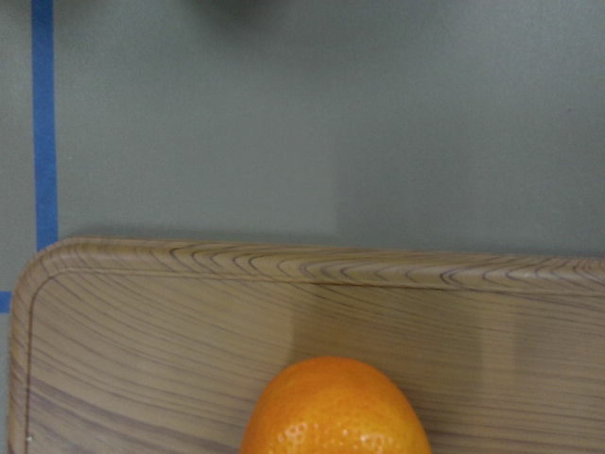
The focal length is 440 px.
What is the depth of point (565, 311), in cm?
18.3
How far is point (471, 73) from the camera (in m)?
0.198
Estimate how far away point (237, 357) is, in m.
0.186
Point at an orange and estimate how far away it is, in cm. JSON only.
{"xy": [328, 404], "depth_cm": 14.5}
